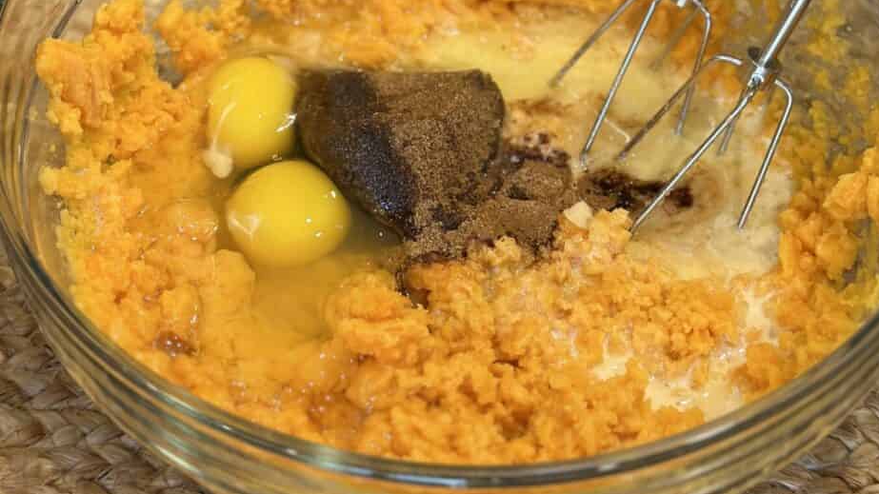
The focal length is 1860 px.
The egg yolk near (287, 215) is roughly 1.4in across.
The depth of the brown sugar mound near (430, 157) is 21.5in.
